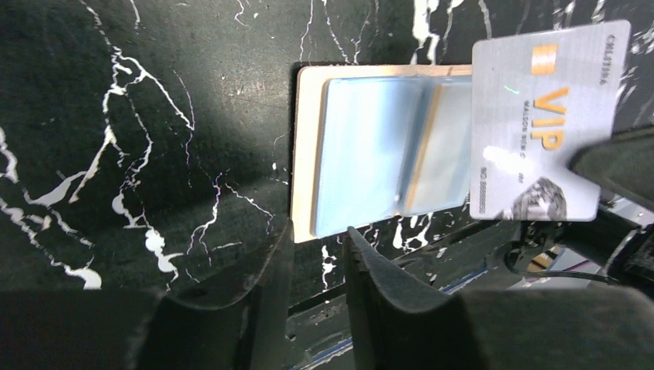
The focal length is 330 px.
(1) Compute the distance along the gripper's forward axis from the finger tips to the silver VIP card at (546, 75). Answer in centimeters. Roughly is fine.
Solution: Approx. 4cm.
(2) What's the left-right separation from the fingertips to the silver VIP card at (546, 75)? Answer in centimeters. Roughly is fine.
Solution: I'd say 9cm right.
